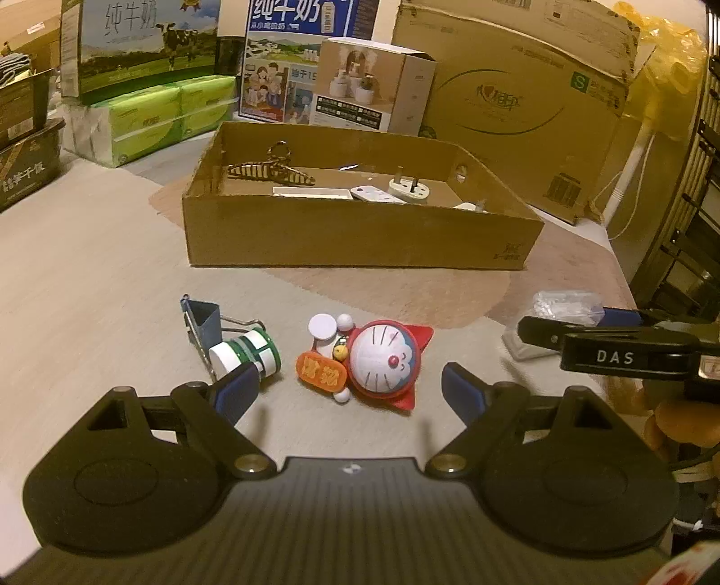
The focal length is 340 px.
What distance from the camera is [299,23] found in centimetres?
44.1

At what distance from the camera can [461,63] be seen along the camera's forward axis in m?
0.428

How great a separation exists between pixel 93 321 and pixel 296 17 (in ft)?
1.812

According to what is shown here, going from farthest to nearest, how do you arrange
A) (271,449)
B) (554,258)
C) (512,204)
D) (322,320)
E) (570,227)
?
1. (570,227)
2. (554,258)
3. (512,204)
4. (322,320)
5. (271,449)

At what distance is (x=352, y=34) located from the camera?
1.408ft

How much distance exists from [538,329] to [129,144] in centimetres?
52.4

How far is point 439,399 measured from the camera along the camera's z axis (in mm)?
208

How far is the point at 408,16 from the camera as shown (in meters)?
0.414

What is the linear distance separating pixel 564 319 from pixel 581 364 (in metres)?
0.092

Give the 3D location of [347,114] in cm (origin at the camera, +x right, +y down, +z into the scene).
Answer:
(-0.5, -24.2, 43.3)

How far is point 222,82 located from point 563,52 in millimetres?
564

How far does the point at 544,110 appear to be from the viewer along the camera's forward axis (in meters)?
0.410

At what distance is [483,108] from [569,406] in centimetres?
52.0

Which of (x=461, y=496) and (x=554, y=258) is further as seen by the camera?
(x=554, y=258)

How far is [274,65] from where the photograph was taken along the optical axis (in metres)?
0.506

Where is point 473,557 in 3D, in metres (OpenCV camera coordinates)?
(0.018, 0.041, 0.035)

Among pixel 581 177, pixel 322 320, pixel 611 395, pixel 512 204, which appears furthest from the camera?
pixel 581 177

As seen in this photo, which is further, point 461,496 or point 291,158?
point 291,158

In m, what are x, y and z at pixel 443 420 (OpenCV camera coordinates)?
(0.059, 0.086, 0.196)

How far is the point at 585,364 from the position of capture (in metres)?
0.144

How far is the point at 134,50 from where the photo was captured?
331 millimetres

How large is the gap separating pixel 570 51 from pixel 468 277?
16.23 inches

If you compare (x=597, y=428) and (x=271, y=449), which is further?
(x=271, y=449)
